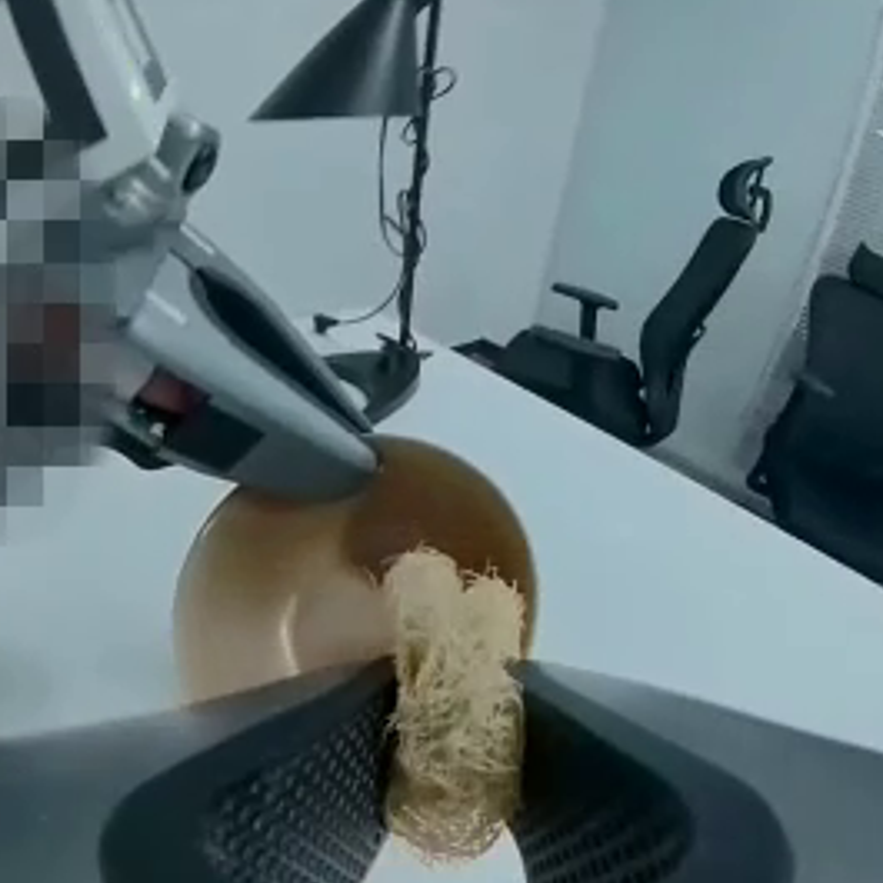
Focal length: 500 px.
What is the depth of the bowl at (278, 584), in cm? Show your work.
Actual size ~ 12.1 cm
Edges: (176, 586), (526, 533)
Size in the image = sqrt((526 - 176)**2 + (586 - 533)**2) = 354 px
Distance from the camera = focal length * actual size / size in the image = 500 * 12.1 / 354 = 17.1 cm
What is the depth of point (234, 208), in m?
1.31
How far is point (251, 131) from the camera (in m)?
1.25
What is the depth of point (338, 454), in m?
0.16
